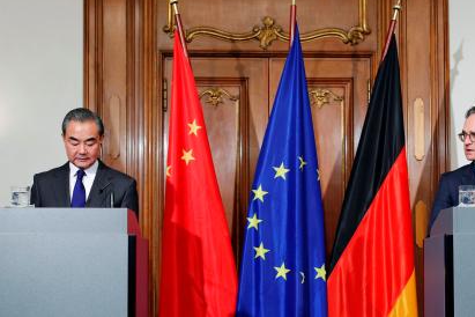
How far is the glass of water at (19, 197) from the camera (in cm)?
369.1
